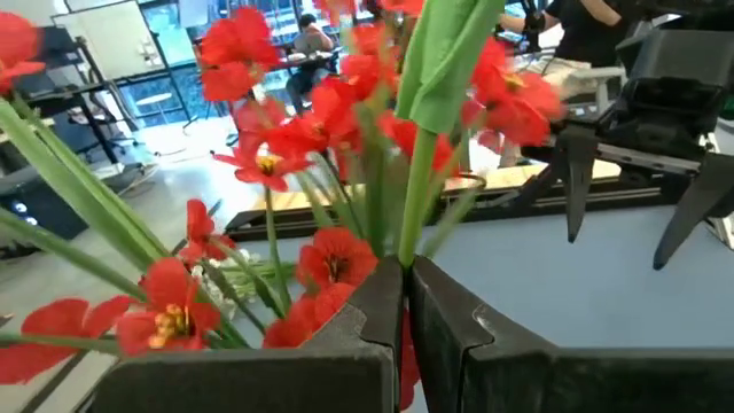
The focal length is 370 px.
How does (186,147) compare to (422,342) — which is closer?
(422,342)

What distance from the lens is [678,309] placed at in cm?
38.1

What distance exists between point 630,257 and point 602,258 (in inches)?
1.23

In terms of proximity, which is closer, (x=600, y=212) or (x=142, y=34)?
(x=600, y=212)

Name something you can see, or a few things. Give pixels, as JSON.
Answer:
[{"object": "green stem", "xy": [423, 172]}]

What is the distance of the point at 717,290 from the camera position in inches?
15.42

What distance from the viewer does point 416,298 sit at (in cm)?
8.8

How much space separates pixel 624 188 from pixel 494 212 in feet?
0.642

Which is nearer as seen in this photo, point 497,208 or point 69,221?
point 497,208

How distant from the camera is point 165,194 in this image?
3236mm

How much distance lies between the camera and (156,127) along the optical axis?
13.507 feet

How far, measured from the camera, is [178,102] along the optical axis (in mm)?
4059

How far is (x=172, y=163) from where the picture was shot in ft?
13.159

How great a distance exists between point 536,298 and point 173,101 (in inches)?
177.10

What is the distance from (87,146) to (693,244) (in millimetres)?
4681

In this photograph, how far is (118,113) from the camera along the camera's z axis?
391.2 centimetres

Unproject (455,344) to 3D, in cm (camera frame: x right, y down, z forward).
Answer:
(1.4, 2.3, 6.2)

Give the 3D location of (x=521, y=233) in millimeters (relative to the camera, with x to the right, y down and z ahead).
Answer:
(220, 34, 541)
